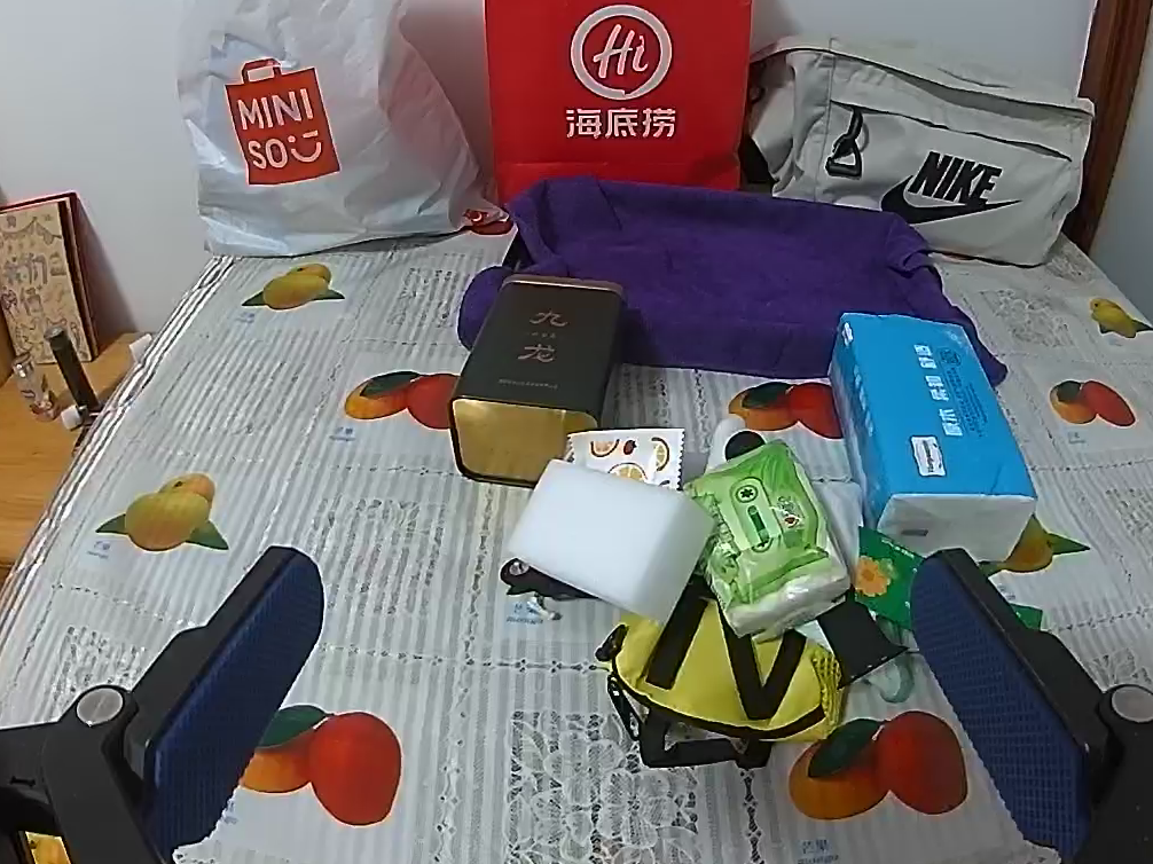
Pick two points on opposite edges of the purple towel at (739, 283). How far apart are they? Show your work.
Real span ≈ 35.1 cm
Endpoints: (505, 259), (953, 305)
Span in the image = √((953 - 505)² + (305 - 259)²) = 450 px
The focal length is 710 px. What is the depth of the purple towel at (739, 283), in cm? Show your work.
Depth = focal length × real span / span in the image = 710 × 35.1 / 450 = 55.4 cm
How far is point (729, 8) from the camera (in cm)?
54.6
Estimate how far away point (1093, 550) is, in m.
0.34
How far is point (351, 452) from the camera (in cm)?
39.9
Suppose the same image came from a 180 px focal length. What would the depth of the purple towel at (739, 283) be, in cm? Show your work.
Depth = focal length × real span / span in the image = 180 × 35.1 / 450 = 14.0 cm
